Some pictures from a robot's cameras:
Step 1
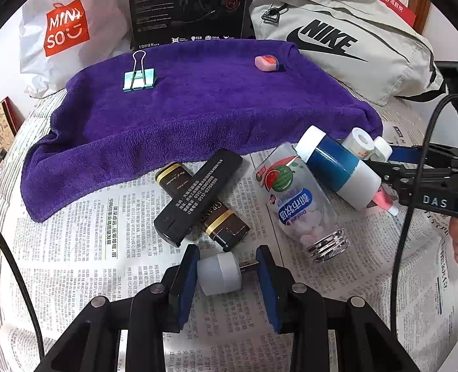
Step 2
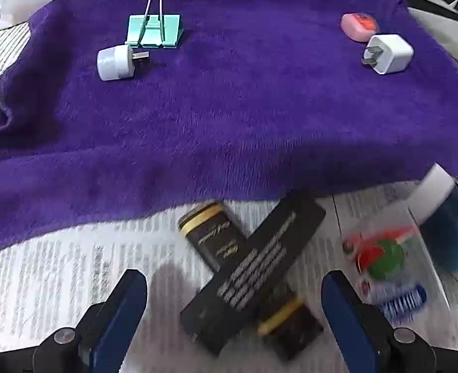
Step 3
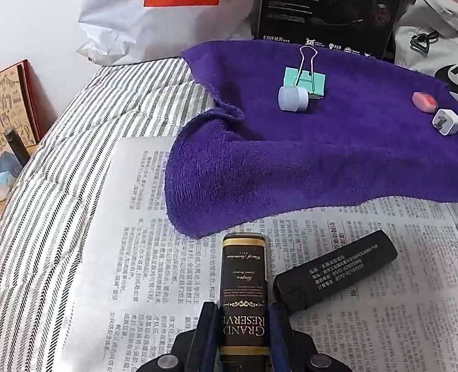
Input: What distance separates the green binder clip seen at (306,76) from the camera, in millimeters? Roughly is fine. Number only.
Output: 250
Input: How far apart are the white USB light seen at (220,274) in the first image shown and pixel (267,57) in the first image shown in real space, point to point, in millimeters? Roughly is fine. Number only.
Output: 289
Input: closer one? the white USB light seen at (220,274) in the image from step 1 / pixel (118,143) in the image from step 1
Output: white USB light seen at (220,274) in the image from step 1
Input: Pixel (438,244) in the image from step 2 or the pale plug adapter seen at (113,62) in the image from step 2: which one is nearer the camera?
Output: pixel (438,244) in the image from step 2
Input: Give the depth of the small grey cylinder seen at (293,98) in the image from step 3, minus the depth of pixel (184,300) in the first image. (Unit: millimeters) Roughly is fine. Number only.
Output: 144
